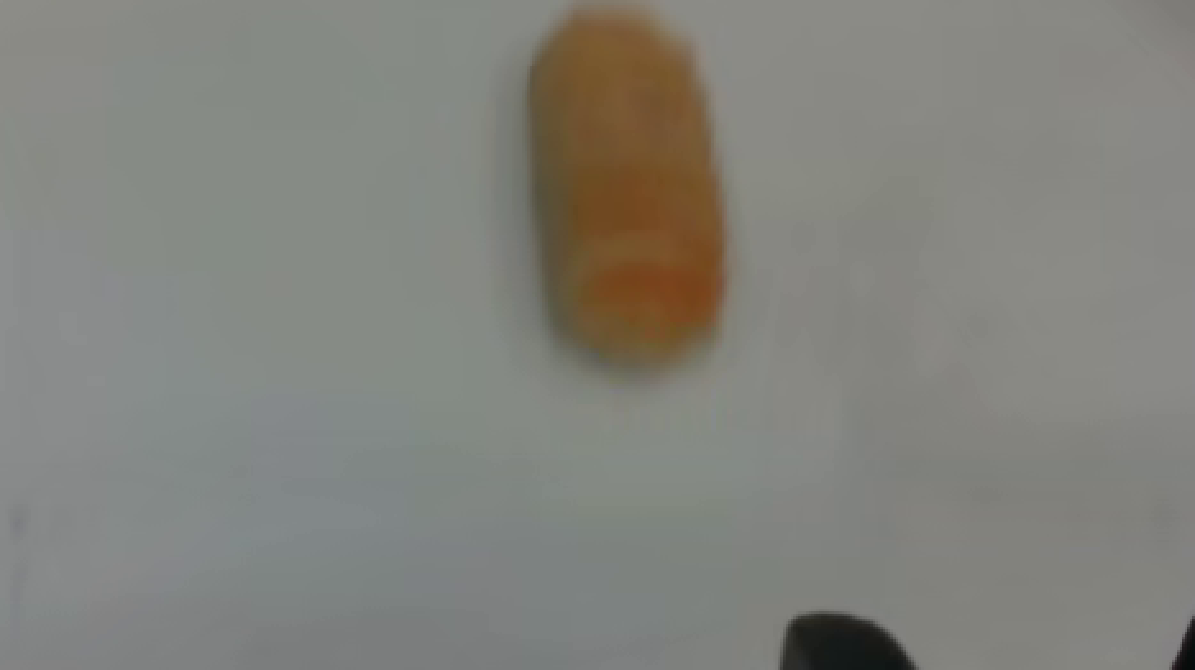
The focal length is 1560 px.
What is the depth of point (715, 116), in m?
0.595
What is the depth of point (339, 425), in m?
0.522
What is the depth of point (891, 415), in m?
0.523
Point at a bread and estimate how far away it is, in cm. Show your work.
Pixel: (628, 177)
Edge pixels: (535, 198), (714, 171)
Size in pixels = sqrt((714 - 535)**2 + (198 - 171)**2) = 181 px
Physical size ~ 6.3 cm
Depth = focal length * physical size / size in pixels = 1560 * 6.3 / 181 = 54.3 cm
